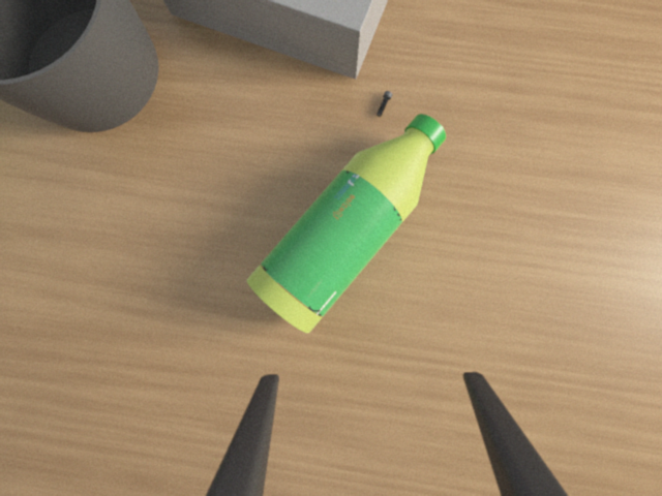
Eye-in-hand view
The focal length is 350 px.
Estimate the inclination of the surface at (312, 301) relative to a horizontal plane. 37°
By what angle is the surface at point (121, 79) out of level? 85°
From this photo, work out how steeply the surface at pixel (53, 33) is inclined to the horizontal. 0°
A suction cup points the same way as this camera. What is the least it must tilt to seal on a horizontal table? 6°
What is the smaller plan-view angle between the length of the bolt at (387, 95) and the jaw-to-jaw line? 65°
